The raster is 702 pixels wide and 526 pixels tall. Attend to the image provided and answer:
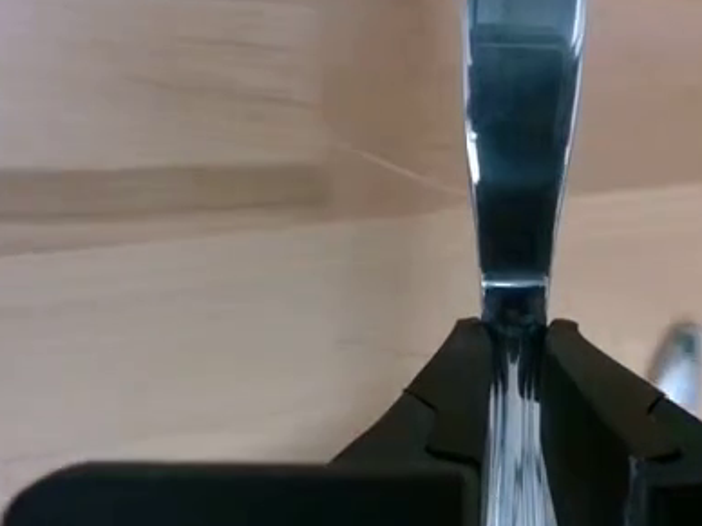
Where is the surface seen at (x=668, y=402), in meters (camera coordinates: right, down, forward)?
(0.038, 0.017, 0.066)

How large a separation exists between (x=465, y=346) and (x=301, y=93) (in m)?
0.056

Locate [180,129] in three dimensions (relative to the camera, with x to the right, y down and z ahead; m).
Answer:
(-0.030, -0.024, 0.110)

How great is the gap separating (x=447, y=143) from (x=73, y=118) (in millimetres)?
68

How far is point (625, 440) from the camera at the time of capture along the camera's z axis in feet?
0.194

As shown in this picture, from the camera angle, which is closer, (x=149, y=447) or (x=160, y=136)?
(x=160, y=136)

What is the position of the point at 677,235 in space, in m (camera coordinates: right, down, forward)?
(0.087, -0.007, 0.145)

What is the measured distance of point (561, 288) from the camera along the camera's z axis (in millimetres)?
144

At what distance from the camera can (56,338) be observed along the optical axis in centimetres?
12.3

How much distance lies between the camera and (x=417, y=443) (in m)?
0.062

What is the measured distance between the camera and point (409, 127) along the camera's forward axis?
0.388ft

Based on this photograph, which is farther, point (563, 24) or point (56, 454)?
point (56, 454)

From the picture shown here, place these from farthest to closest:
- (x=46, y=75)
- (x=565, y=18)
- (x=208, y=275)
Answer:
(x=208, y=275) > (x=46, y=75) > (x=565, y=18)

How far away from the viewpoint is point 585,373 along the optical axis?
3.04 inches

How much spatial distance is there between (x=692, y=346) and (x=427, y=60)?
0.395 feet

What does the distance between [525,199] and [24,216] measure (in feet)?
0.284

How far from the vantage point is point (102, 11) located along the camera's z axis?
0.100 m

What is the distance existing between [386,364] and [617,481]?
0.084 m

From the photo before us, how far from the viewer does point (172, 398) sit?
0.438 ft

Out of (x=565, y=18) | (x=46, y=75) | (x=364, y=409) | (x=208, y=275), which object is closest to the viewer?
(x=565, y=18)

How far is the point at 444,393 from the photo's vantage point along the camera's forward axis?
0.074 m

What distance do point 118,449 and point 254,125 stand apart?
7.7 centimetres

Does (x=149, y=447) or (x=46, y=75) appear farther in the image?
(x=149, y=447)
